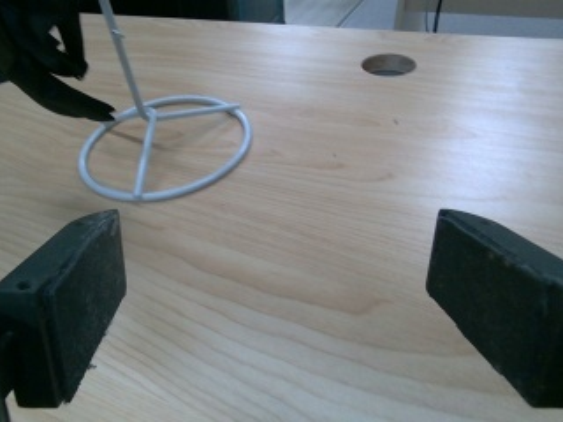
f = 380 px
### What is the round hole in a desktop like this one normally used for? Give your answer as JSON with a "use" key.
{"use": "passing cables through the desk"}

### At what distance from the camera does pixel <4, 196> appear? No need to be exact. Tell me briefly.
It's 26 cm away.

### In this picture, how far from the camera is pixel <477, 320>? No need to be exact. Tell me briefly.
It's 8 cm away.

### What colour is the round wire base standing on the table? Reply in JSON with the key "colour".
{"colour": "white"}

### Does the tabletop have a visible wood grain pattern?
Yes, it does.

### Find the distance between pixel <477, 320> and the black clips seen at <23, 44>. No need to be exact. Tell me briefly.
My estimate is 23 cm.

